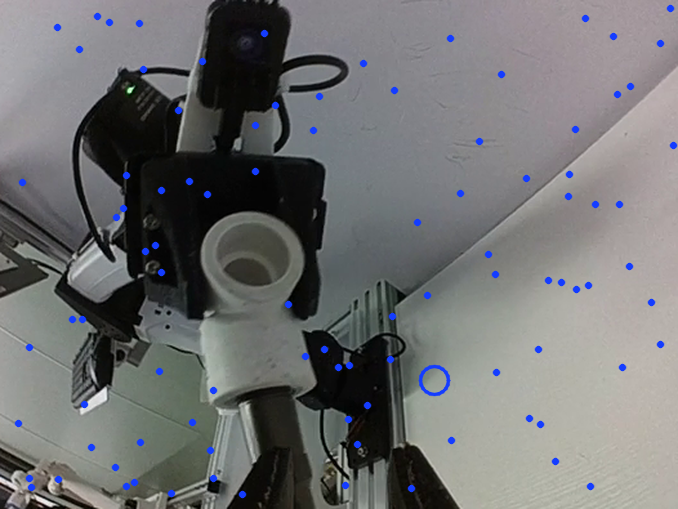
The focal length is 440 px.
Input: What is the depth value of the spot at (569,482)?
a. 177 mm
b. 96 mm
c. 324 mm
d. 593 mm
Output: c. 324 mm
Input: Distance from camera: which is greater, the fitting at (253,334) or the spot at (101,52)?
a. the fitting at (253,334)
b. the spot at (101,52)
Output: b. the spot at (101,52)
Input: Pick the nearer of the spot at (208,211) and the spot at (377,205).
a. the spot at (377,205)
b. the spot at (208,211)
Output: b. the spot at (208,211)
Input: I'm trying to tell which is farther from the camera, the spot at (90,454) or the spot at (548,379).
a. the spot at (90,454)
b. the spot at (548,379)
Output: a. the spot at (90,454)
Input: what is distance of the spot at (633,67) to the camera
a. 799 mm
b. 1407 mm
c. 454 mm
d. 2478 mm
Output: c. 454 mm
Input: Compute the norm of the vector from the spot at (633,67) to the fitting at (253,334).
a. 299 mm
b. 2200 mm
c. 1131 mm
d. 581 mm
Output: d. 581 mm
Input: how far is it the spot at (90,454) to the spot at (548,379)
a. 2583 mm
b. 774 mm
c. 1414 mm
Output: a. 2583 mm
